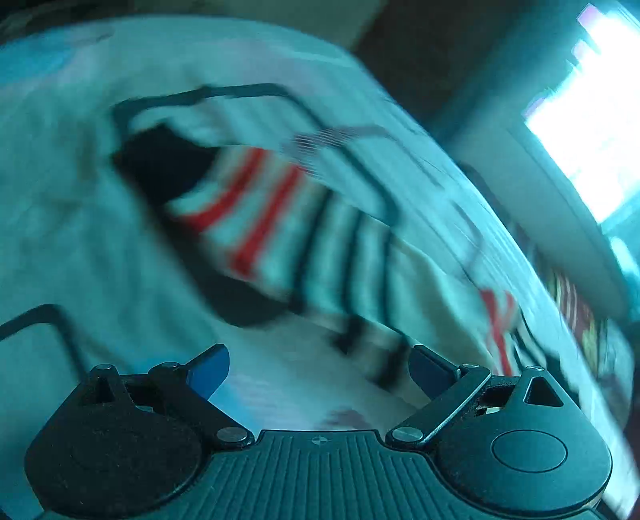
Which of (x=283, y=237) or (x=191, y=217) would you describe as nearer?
(x=191, y=217)

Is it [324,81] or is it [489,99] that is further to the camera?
[489,99]

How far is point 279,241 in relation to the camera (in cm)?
20.9

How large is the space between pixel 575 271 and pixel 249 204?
7.027 feet

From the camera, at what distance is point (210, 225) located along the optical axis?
0.598ft

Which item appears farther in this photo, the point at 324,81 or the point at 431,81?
the point at 431,81

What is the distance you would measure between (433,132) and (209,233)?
1.916m

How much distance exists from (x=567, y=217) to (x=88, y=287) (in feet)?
7.026

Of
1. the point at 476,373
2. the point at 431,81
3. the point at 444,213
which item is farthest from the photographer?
the point at 431,81

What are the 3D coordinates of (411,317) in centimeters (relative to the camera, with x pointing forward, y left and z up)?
(24.4, -7.6, -3.4)

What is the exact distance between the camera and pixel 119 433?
0.167 ft

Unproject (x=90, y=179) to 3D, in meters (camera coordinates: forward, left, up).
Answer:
(0.148, 0.155, 0.066)

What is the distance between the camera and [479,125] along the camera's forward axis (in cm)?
145.9

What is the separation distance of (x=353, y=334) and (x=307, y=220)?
9.8 centimetres

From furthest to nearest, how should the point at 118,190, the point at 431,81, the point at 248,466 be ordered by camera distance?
the point at 431,81 > the point at 118,190 > the point at 248,466

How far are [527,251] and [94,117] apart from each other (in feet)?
6.550

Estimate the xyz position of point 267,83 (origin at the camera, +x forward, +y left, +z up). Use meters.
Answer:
(0.321, 0.069, 0.248)

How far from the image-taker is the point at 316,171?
278 millimetres

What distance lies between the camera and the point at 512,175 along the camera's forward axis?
152.1 cm

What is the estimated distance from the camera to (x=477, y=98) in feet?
4.471

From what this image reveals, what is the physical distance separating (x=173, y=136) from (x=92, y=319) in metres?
0.162

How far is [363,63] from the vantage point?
5.774 ft

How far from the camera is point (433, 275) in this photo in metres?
0.275
